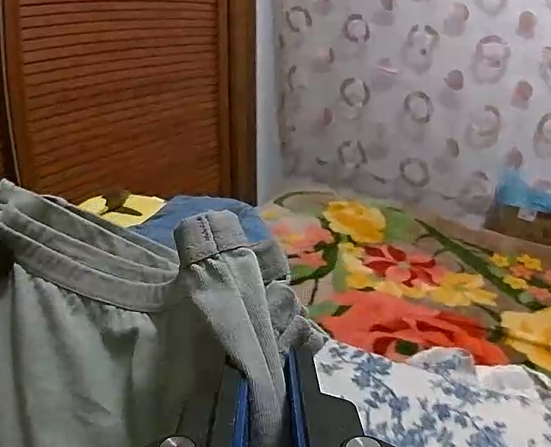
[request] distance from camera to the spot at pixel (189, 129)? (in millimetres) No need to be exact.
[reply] about 1272 millimetres
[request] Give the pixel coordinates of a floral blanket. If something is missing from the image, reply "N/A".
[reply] (474, 291)
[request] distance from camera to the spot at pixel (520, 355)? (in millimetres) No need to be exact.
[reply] about 784 millimetres
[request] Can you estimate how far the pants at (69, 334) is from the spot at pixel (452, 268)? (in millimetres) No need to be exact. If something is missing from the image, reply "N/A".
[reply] about 1109 millimetres
